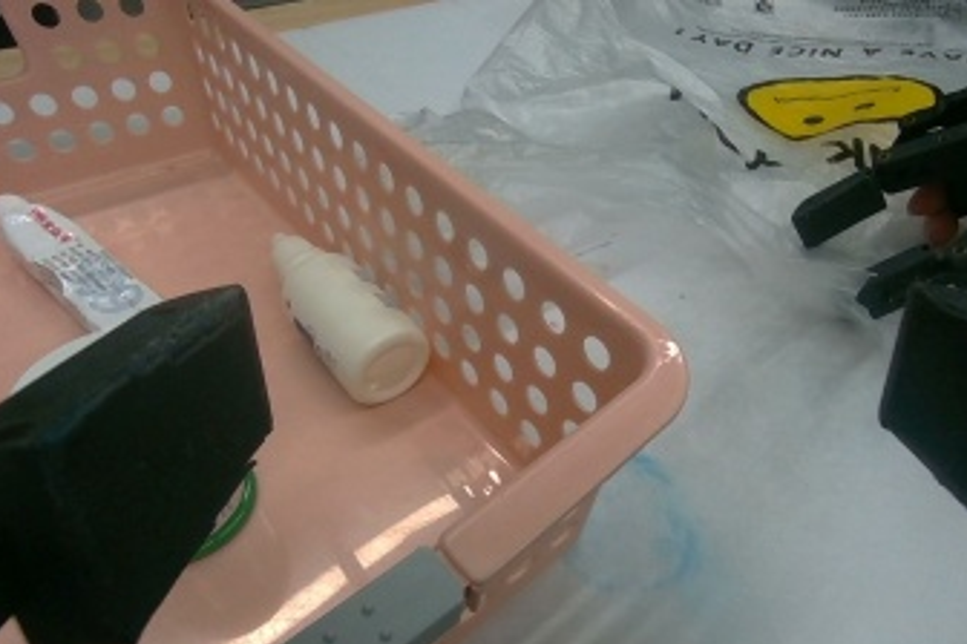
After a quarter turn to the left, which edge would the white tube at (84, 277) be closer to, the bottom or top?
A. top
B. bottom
B. bottom
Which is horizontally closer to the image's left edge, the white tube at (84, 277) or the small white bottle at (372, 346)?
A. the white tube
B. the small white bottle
A. the white tube
